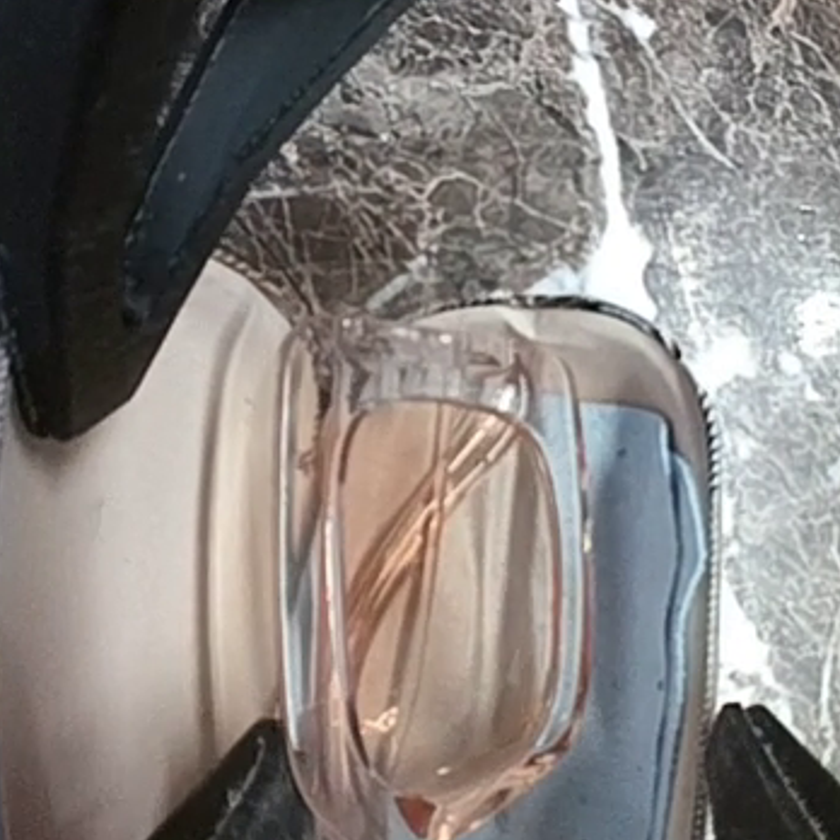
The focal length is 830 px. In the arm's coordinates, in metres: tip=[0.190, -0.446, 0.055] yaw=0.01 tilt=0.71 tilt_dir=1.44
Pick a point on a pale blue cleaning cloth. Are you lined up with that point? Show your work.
Pale blue cleaning cloth: at (587, 831)
Going straight down, the gripper lands at: (509, 745)
Error right in the picture ≈ 0.011 m
Error up in the picture ≈ -0.013 m
Picture right, in the arm's axes = (cos(yaw), sin(yaw)) = (cos(0.01), sin(0.01)) = (1.000, 0.010)
Picture up, in the arm's axes = (-sin(yaw), cos(yaw)) = (-0.010, 1.000)
Move = error right × picture right + error up × picture up = 0.011 × (1.000, 0.010) + (-0.013) × (-0.010, 1.000) = (0.011, -0.013) m
Target = tip + move = (0.190, -0.446) + (0.011, -0.013) = (0.201, -0.459) m
Distance to move = √(0.011² + (-0.013)²) = 0.017 m
Lined up (within 0.02 m)? 0.017 < 0.02, so yes
